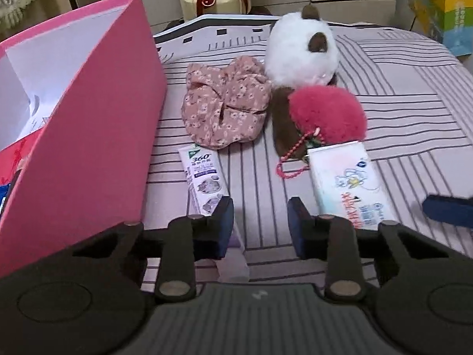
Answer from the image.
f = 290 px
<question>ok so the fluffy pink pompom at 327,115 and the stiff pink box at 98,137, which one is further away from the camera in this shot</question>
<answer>The fluffy pink pompom</answer>
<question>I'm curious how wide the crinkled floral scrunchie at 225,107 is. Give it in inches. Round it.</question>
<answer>3 in</answer>
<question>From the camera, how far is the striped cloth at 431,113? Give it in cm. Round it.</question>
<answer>25 cm</answer>
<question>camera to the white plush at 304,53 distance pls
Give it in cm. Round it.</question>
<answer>23 cm</answer>
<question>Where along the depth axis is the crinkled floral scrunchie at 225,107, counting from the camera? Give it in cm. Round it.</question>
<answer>24 cm</answer>
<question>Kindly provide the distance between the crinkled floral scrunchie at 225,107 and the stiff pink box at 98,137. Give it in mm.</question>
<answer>111 mm</answer>
